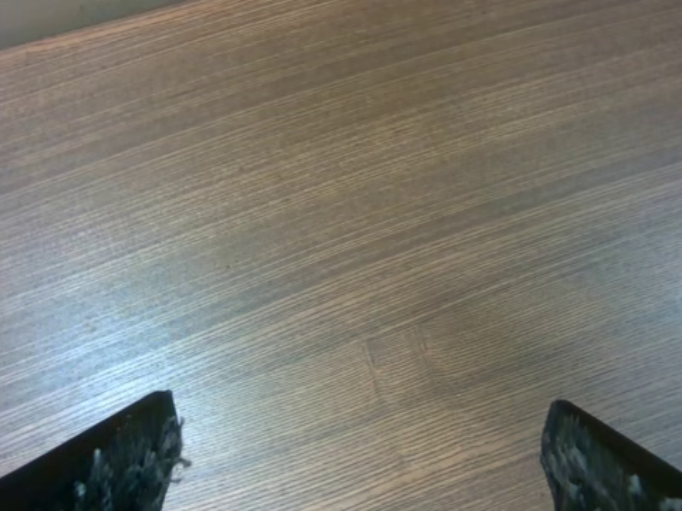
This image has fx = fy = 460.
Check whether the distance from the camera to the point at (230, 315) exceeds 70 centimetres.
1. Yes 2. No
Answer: 2. No
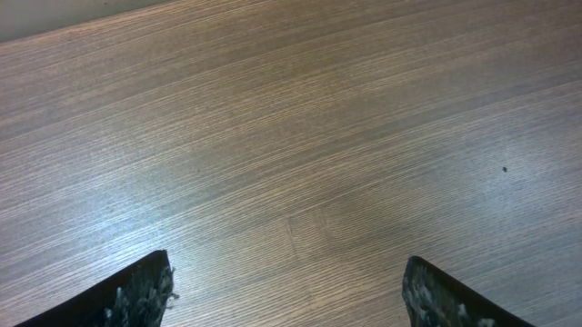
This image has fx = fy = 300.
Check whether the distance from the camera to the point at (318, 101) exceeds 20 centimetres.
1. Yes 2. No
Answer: 1. Yes
